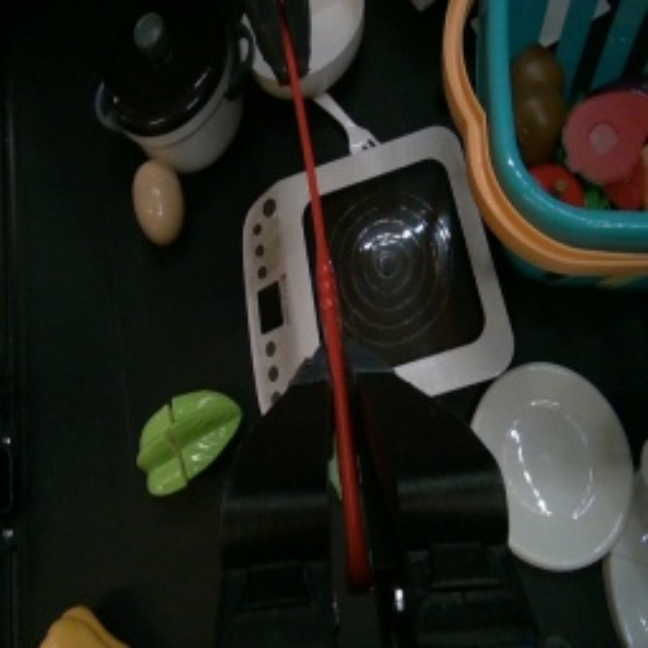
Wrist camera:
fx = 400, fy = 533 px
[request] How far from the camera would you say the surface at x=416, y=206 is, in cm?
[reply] 32.0 cm.
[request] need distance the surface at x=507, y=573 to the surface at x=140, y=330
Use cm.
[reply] 34.5 cm.
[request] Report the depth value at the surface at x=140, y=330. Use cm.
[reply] 35.1 cm.
